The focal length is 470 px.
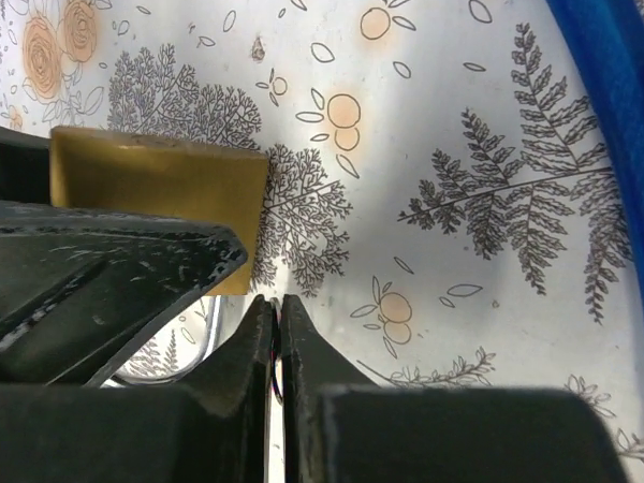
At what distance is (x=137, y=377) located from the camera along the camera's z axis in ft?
0.787

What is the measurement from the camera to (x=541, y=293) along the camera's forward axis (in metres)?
0.118

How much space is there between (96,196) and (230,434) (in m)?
0.109

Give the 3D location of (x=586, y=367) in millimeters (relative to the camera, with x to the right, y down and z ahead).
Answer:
(63, 30, 116)

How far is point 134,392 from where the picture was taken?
33 millimetres

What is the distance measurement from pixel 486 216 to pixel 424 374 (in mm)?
51

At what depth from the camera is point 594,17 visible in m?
0.093

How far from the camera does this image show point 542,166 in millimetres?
111

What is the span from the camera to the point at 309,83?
14.0 centimetres

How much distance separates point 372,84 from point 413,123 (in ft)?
0.053

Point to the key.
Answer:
(276, 366)

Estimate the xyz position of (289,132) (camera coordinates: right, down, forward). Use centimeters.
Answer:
(-1.1, -3.5, 14.8)

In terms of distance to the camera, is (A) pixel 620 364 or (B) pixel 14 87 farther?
(B) pixel 14 87

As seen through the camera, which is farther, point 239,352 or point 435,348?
point 435,348

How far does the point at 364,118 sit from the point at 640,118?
64mm

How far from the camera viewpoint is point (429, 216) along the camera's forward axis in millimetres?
129

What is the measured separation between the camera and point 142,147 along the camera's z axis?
136 mm

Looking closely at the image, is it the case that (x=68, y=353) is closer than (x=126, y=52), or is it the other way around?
(x=68, y=353)
